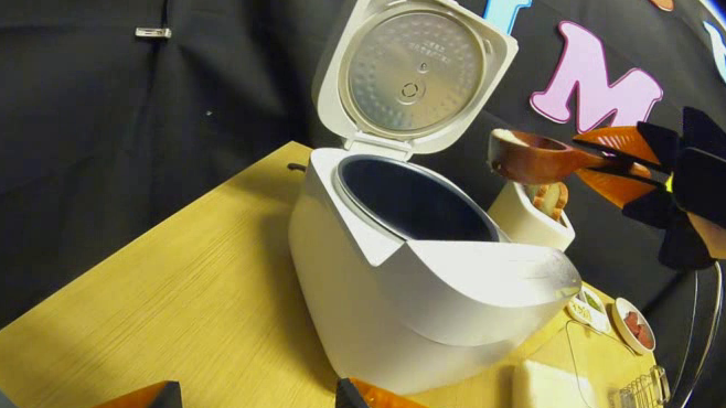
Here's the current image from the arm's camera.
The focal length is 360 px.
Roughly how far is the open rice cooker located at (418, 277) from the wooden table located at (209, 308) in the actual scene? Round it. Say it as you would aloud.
Twenty-three centimetres.
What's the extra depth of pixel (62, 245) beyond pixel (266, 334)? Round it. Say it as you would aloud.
Twenty-seven centimetres.
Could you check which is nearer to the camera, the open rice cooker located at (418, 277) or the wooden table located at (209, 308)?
The open rice cooker.
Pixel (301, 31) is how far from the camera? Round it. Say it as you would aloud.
Seventy-three centimetres.
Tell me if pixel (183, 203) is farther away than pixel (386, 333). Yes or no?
Yes.
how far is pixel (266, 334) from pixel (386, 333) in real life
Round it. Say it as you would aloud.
Fifteen centimetres.
